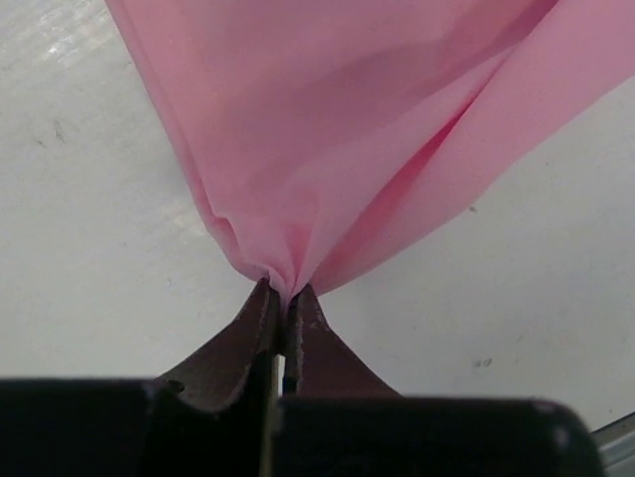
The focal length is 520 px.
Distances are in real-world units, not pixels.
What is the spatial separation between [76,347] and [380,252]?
5.34 inches

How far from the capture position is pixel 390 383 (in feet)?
0.837

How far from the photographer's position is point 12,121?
0.589 ft

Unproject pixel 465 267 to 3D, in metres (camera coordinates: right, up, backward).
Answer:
(0.066, -0.013, -0.233)

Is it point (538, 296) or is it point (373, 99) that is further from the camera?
point (538, 296)

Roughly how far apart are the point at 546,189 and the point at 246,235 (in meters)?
0.129

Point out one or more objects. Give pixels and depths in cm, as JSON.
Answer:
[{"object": "pink cloth", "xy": [380, 83], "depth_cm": 18.8}]

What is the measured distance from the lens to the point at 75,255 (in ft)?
0.668

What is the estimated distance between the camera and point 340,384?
0.078m

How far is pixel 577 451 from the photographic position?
0.032 metres

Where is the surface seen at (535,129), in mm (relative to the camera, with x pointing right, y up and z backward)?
(88, 44, -210)

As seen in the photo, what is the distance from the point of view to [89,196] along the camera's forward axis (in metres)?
0.195

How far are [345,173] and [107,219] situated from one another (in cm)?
9.3

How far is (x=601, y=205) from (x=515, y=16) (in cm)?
9.5

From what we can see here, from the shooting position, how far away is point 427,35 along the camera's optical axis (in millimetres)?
182

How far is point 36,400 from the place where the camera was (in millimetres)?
33

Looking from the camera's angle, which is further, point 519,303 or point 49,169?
point 519,303

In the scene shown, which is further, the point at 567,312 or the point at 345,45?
the point at 567,312
